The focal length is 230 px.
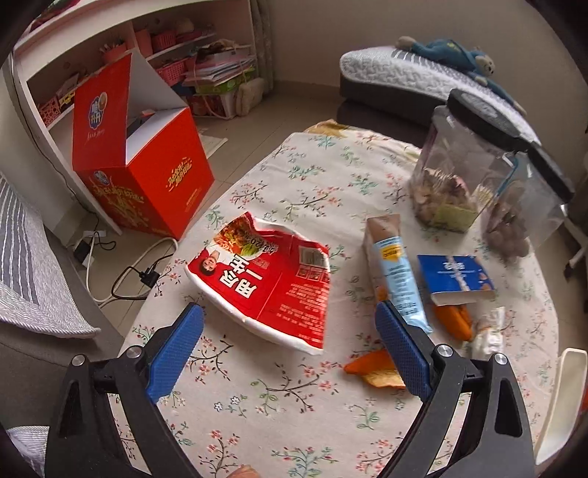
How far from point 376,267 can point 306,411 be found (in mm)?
146

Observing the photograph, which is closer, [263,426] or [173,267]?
[263,426]

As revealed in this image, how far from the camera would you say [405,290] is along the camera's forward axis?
0.16 m

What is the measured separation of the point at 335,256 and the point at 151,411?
0.733 ft

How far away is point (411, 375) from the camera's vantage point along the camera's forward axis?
6.8 centimetres

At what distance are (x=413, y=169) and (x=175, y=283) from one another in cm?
36.7

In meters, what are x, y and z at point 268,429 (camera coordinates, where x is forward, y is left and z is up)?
(0.153, 0.019, -0.167)

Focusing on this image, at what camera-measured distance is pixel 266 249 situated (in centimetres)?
20.6

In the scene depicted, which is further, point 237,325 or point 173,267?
point 173,267

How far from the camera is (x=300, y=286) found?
17.9 centimetres

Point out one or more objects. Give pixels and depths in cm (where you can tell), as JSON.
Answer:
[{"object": "blue box", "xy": [453, 279], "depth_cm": 18.5}, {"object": "red snack bag", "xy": [267, 283], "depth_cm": 19.6}, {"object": "crumpled white tissue", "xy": [486, 330]}, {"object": "red carton box", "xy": [143, 165], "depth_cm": 39.9}, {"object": "floral tablecloth", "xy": [279, 397], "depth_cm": 17.0}, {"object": "light blue milk carton", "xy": [394, 271], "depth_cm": 17.1}]

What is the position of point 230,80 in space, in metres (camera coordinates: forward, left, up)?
(0.791, 0.259, 0.720)

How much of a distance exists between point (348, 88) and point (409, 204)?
1.213 ft

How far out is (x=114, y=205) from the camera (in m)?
0.51

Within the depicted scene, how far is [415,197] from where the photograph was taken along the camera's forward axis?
26.7 centimetres

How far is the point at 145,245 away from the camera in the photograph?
0.59 metres

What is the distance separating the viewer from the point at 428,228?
0.25 metres

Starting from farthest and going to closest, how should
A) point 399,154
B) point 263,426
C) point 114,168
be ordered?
point 114,168, point 399,154, point 263,426
